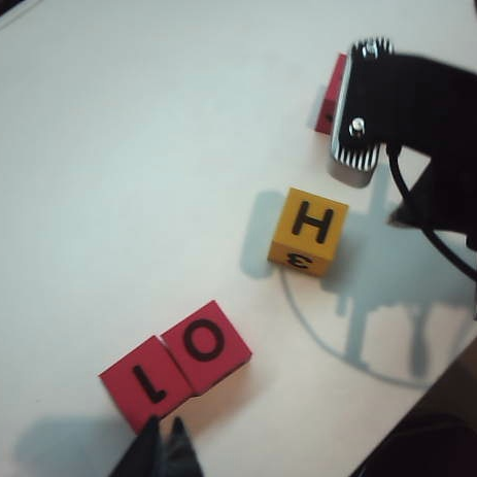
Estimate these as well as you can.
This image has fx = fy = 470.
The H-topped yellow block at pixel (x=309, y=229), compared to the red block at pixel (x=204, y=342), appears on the right side in the image.
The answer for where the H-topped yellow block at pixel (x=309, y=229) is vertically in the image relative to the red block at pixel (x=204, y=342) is up.
